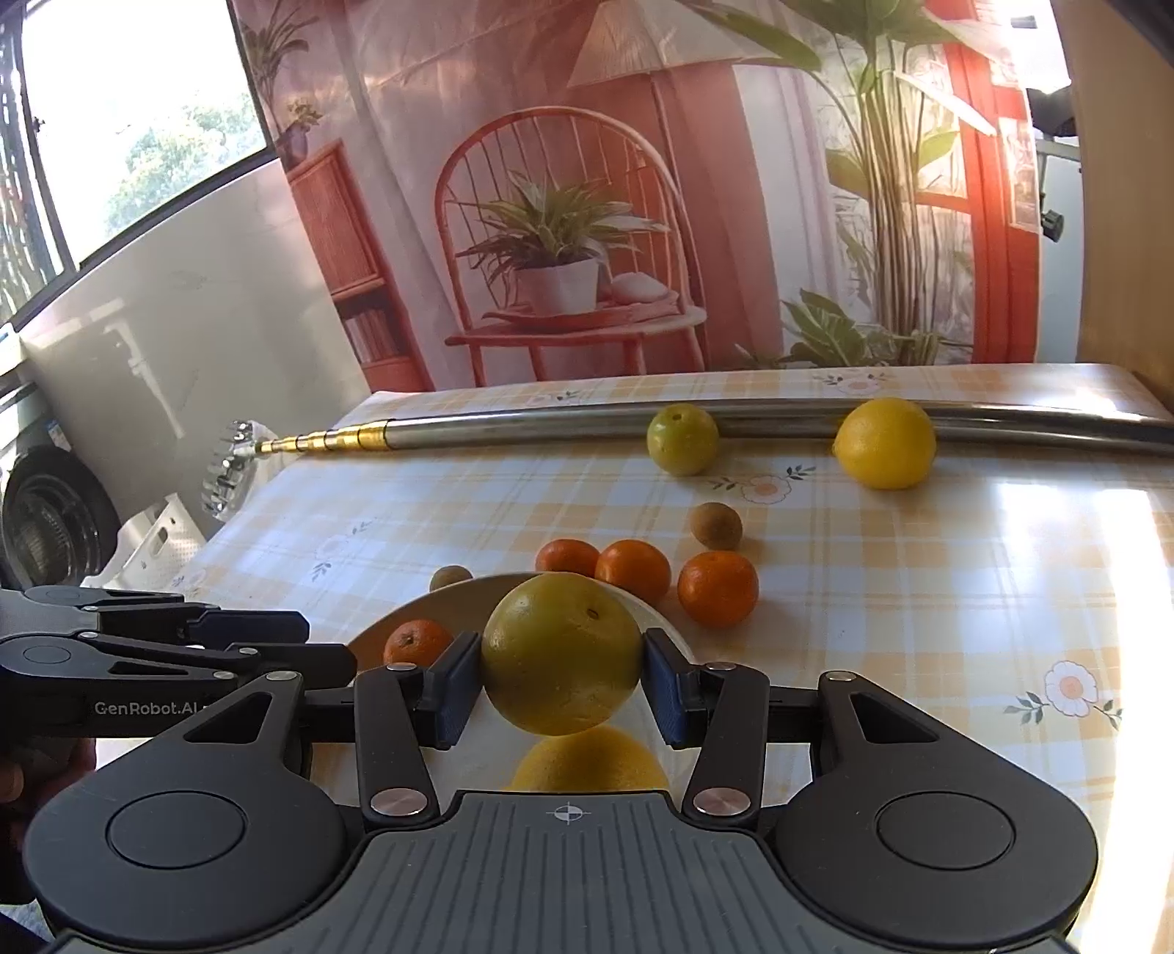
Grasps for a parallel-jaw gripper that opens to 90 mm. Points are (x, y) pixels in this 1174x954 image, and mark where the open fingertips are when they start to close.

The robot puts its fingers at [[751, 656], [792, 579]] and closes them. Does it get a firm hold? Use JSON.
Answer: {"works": false, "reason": "slips"}

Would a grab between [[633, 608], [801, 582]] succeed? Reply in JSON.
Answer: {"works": true}

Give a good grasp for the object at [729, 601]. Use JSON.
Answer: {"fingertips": [[661, 592], [781, 615]]}

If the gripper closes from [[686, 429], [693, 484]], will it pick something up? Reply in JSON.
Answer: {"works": true}

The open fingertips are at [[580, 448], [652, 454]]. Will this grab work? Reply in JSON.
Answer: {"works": false, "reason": "finger_hits_object"}

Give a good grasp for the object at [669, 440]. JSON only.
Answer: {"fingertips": [[630, 461], [741, 448]]}

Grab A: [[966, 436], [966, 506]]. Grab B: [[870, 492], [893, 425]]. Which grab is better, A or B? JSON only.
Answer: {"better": "B", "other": "misses"}

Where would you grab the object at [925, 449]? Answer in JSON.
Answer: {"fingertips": [[823, 442], [947, 470]]}

